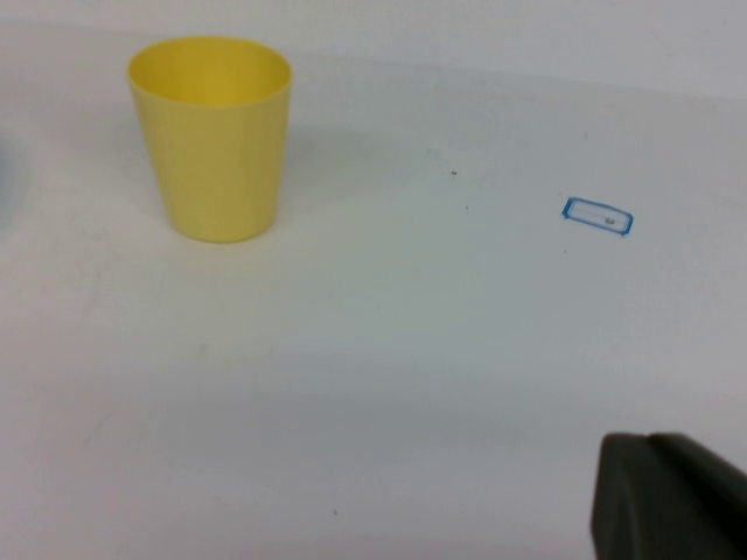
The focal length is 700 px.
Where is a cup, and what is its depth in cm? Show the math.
Location: (211, 96)
Opposite edges: (210, 36), (210, 240)
Apparent span = 240 - 36 = 204 px
Real span ≈ 10.7 cm
Depth = focal length · real span / apparent span = 700 · 10.7 / 204 = 36.7 cm
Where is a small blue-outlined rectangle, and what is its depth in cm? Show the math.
Location: (598, 215)
Opposite edges: (566, 204), (630, 224)
Apparent span = √((630 - 566)² + (224 - 204)²) = 67 px
Real span ≈ 3.8 cm
Depth = focal length · real span / apparent span = 700 · 3.8 / 67 = 39.7 cm
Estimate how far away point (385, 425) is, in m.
0.297
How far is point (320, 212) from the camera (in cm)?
40.2
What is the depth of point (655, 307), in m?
0.364
